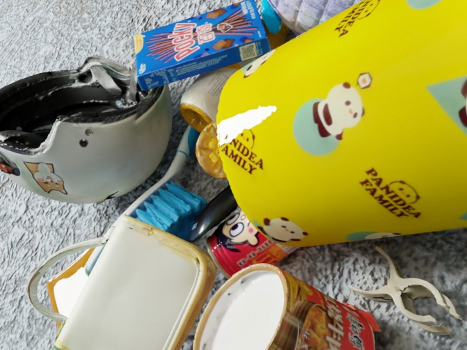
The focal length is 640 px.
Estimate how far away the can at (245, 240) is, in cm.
65.9
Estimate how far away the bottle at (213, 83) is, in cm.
78.7
